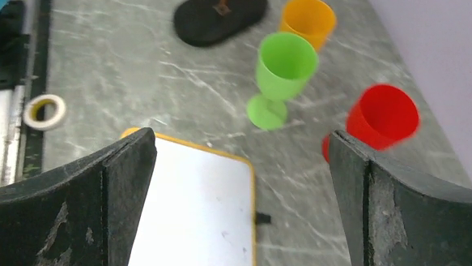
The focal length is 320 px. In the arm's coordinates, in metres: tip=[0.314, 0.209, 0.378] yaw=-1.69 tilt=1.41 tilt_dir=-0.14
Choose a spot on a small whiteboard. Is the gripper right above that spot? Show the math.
Small whiteboard: at (194, 241)
Going straight down, the gripper lands at: (216, 227)
Error right in the image ≈ -0.026 m
Error up in the image ≈ -0.019 m
Image right, in the arm's axes = (cos(yaw), sin(yaw)) = (cos(-1.69), sin(-1.69)) = (-0.119, -0.993)
Image up, in the arm's axes = (-sin(yaw), cos(yaw)) = (0.993, -0.119)
Move = error right × image right + error up × image up = -0.026 × (-0.119, -0.993) + (-0.019) × (0.993, -0.119) = (-0.016, 0.028) m
New position = tip + move = (0.314, 0.209) + (-0.016, 0.028) = (0.298, 0.237) m
Distance to move = √((-0.016)² + 0.028²) = 0.032 m
Lined up (within 0.02 m)? 0.032 ≥ 0.02, so no
